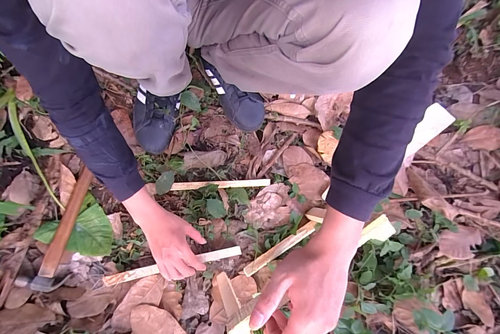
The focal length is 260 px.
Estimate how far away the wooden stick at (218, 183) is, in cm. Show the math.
Edge pixels: (171, 186), (270, 182)
Physical size ≈ 23.2 cm
Apparent size = √((270 − 171)² + (186 − 182)²) = 99 px
Depth = focal length × physical size ÷ apparent size = 260 × 23.2 ÷ 99 = 60.9 cm
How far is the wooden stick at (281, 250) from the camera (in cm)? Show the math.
Edge pixels: (243, 274), (316, 223)
Physical size ≈ 19.7 cm
Apparent size = √((316 − 243)² + (274 − 223)²) = 89 px
Depth = focal length × physical size ÷ apparent size = 260 × 19.7 ÷ 89 = 57.6 cm
